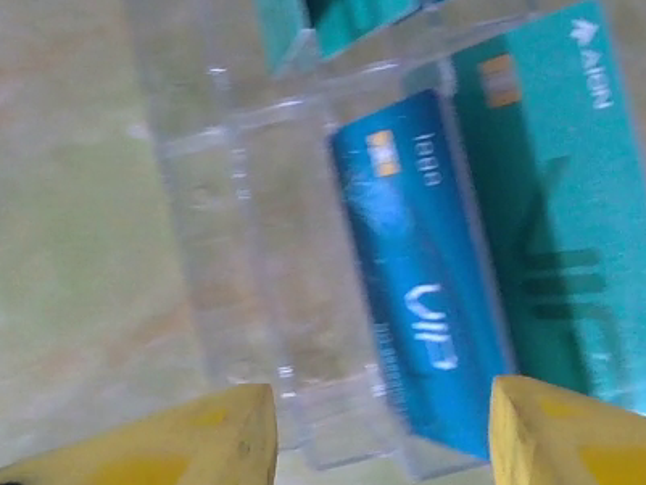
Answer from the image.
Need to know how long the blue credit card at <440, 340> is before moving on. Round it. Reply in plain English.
It's about 9 centimeters long.
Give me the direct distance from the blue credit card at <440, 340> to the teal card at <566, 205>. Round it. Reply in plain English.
Just about 5 centimeters.
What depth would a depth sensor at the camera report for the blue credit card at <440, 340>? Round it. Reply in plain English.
15 centimeters, roughly.
